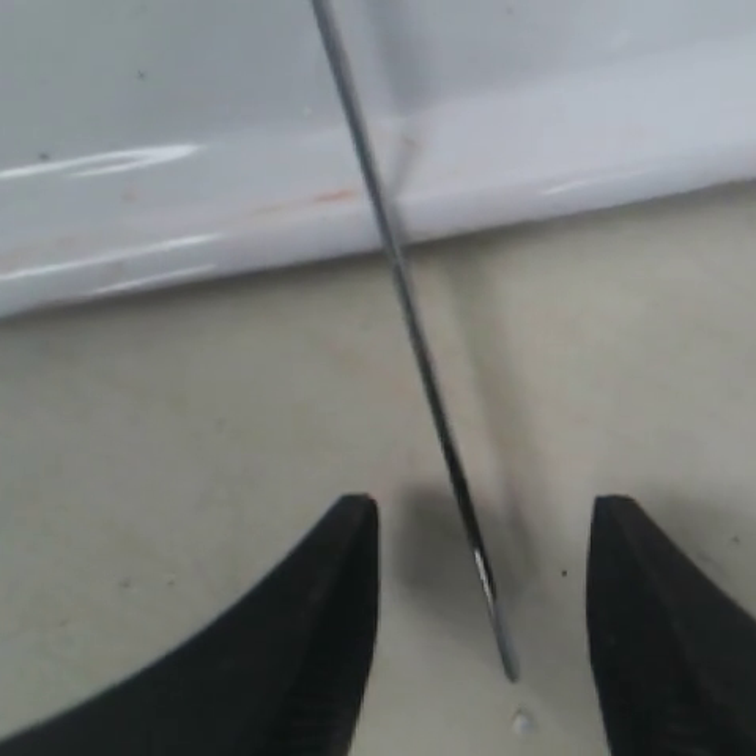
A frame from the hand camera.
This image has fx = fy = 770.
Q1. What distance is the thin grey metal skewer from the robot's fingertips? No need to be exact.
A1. Roughly 1 inch

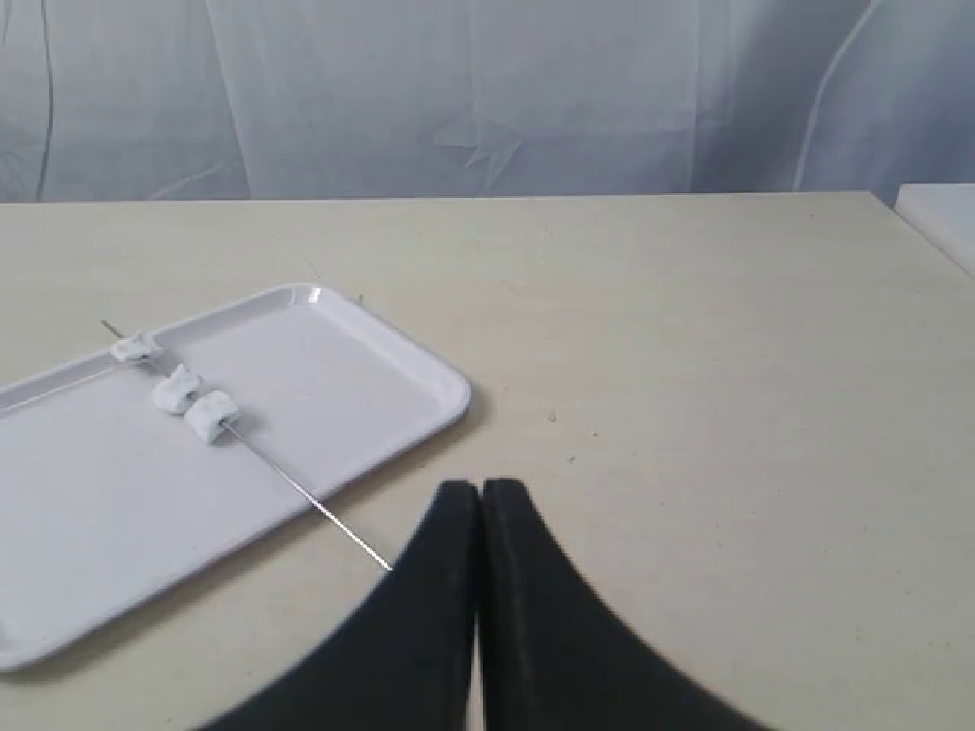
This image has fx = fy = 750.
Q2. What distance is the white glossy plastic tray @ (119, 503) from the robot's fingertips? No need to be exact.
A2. Roughly 12 inches

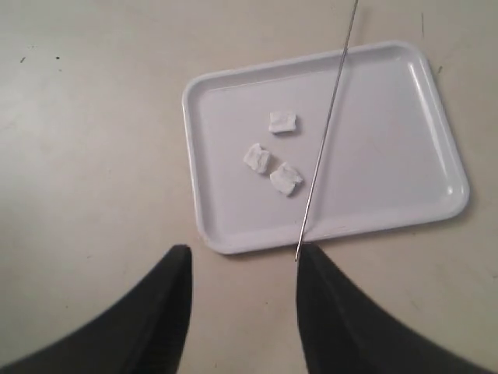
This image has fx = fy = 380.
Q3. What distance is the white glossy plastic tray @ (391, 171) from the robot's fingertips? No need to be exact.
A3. Roughly 12 inches

